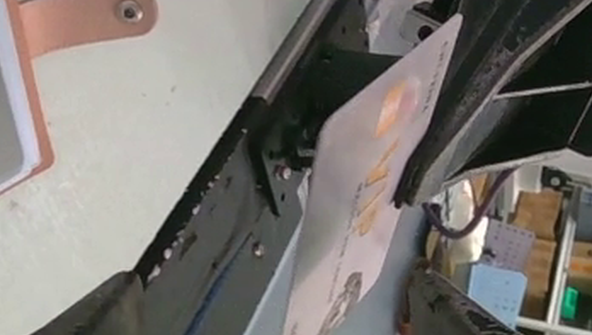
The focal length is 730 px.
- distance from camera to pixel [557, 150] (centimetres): 22.2
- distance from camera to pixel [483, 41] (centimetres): 18.1
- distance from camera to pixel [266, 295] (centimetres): 52.0
